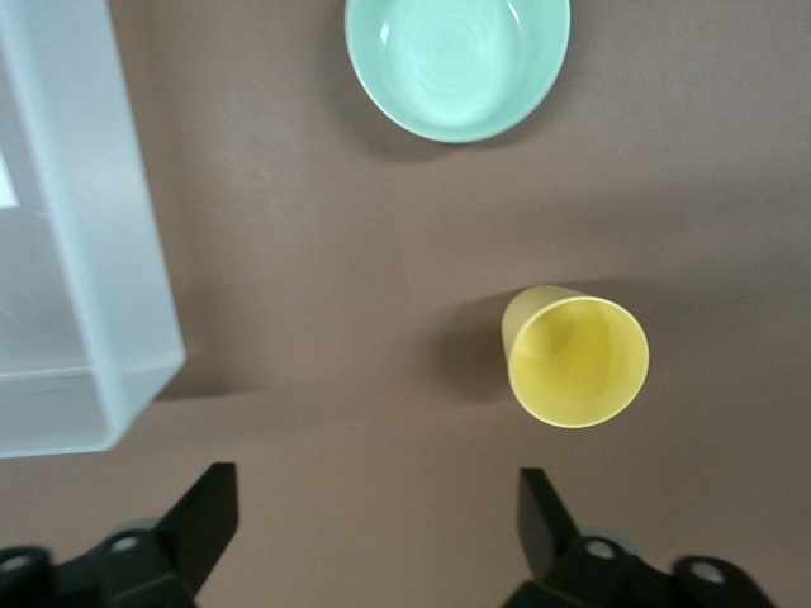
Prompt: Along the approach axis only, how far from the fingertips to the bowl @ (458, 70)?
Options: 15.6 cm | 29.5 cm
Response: 15.6 cm

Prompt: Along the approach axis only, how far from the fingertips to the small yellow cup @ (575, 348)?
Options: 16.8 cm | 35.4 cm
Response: 16.8 cm

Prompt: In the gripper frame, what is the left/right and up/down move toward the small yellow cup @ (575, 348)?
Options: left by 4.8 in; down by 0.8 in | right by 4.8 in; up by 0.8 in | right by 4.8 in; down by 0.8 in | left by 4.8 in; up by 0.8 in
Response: right by 4.8 in; up by 0.8 in

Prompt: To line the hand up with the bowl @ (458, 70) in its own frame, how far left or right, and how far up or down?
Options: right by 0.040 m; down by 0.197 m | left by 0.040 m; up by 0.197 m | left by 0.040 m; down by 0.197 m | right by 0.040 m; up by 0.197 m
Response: right by 0.040 m; up by 0.197 m

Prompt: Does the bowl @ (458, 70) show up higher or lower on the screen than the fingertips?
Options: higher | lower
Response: higher

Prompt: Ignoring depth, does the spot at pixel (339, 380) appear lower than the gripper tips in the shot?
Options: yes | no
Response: no

